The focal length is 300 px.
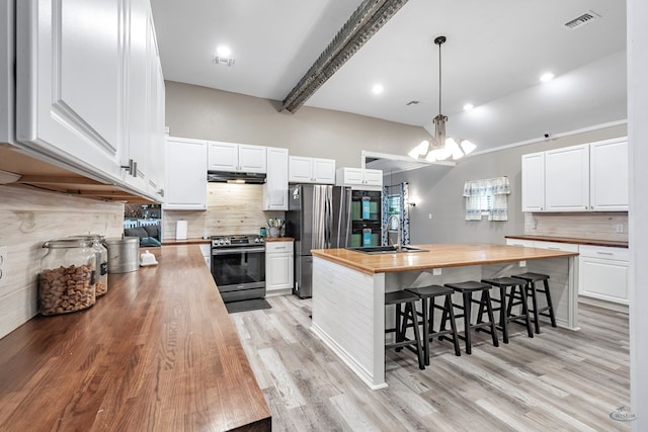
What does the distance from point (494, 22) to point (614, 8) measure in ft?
3.47

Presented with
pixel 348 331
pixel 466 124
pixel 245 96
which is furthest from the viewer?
pixel 466 124

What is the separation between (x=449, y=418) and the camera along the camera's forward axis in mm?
1862

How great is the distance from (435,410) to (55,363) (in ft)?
6.73

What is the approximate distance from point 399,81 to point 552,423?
4101 mm

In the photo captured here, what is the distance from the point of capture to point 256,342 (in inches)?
115

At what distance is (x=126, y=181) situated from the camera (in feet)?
3.15

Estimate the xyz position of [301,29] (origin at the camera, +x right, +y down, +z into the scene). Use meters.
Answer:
(-0.25, -2.01, 3.19)

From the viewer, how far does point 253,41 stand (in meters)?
3.39

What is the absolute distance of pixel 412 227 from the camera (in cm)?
832

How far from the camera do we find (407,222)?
335 inches

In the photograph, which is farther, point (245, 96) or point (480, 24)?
point (245, 96)

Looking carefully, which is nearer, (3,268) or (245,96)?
(3,268)

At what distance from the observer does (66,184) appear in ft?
3.31

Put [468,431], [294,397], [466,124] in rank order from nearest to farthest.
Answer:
[468,431]
[294,397]
[466,124]

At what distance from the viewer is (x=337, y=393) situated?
2115 millimetres

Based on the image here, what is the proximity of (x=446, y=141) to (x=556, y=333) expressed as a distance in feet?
7.82

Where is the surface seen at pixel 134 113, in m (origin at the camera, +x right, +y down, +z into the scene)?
(-0.72, -0.39, 1.12)

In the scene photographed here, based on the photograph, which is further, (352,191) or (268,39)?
(352,191)

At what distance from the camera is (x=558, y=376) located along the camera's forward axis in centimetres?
233

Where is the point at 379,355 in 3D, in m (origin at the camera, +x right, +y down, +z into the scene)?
(0.41, 1.04, 2.21)

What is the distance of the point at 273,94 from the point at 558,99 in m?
4.38

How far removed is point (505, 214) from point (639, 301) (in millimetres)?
5822
